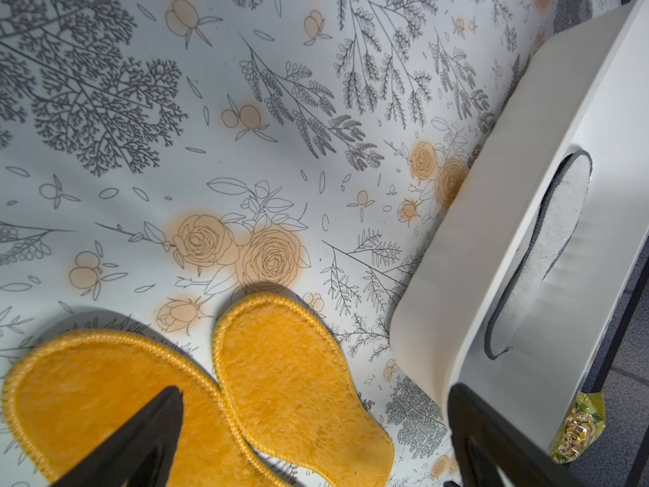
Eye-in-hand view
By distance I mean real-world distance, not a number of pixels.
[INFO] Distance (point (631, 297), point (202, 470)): 92 centimeters
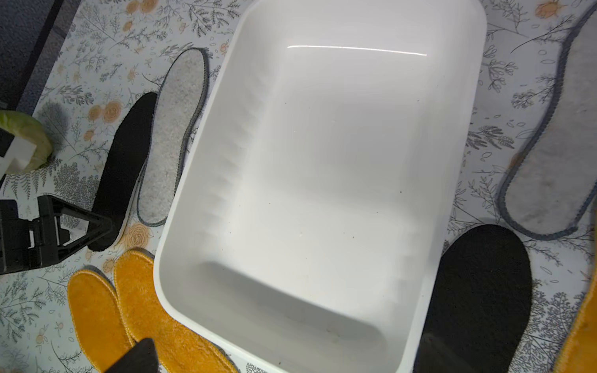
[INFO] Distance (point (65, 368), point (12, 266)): 20 centimeters
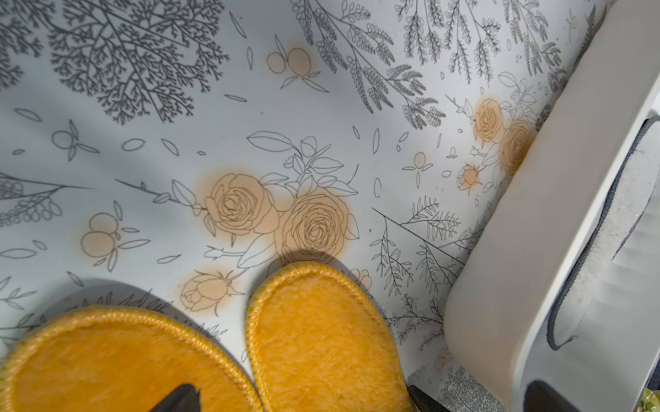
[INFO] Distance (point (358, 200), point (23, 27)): 14 centimeters
